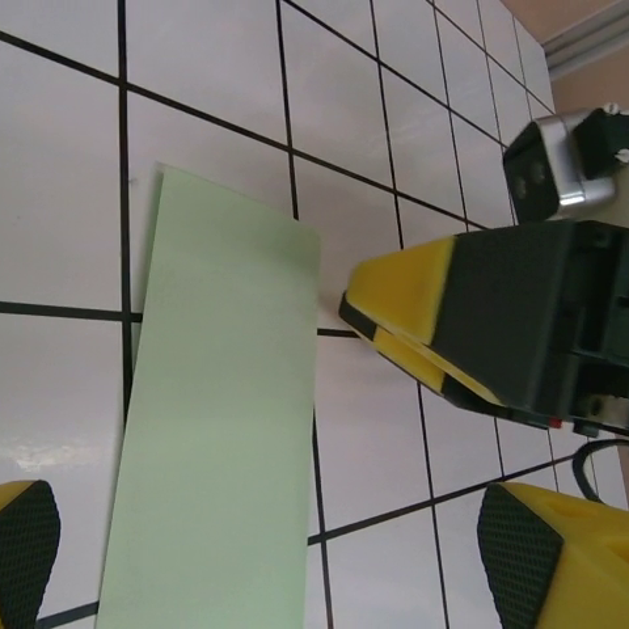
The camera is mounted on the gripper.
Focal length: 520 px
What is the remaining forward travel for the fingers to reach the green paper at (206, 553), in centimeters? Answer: 7.2 cm
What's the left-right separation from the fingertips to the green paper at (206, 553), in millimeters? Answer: left 23 mm
